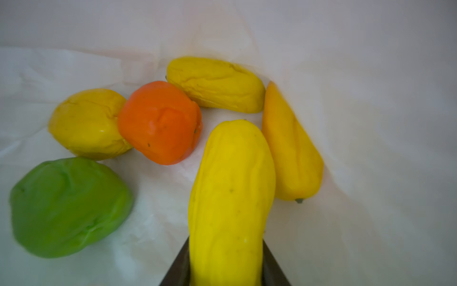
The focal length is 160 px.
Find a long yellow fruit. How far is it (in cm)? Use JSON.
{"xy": [299, 163], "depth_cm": 12.1}
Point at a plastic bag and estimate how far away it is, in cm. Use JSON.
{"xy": [359, 62], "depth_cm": 19.1}
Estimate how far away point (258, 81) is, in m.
0.162
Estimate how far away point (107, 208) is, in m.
0.134
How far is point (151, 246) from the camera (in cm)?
13.9
